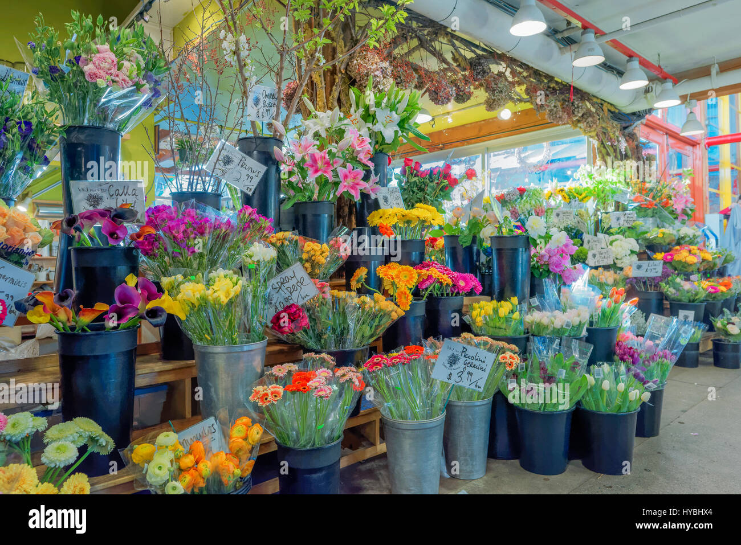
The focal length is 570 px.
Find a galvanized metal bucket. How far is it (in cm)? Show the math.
Location: (414, 454)
Endpoints: (414, 419), (415, 493)
Span in the image = √((415 − 414)² + (493 − 419)²) = 74 px
Actual span ≈ 23.0 cm
Distance from the camera = focal length × actual span / span in the image = 570 × 23.0 / 74 = 177.2 cm
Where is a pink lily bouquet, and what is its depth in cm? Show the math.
Location: (325, 160)
Endpoints: (279, 162), (370, 159)
Span in the image = √((370 − 279)² + (162 − 159)²) = 91 px
Actual span ≈ 36.5 cm
Distance from the camera = focal length × actual span / span in the image = 570 × 36.5 / 91 = 228.6 cm
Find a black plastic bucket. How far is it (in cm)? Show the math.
Location: (79, 168)
Endpoints: (56, 291), (96, 126)
Span in the image = √((96 − 56)² + (291 − 126)²) = 170 px
Actual span ≈ 51.6 cm
Distance from the camera = focal length × actual span / span in the image = 570 × 51.6 / 170 = 173.0 cm
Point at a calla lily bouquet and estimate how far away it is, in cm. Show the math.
Location: (115, 315)
Endpoints: (20, 312), (171, 304)
Span in the image = √((171 − 20)² + (312 − 304)²) = 151 px
Actual span ≈ 38.1 cm
Distance from the camera = focal length × actual span / span in the image = 570 × 38.1 / 151 = 143.8 cm
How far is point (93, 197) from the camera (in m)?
1.641
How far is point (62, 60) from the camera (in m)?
1.681
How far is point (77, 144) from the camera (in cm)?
170.9
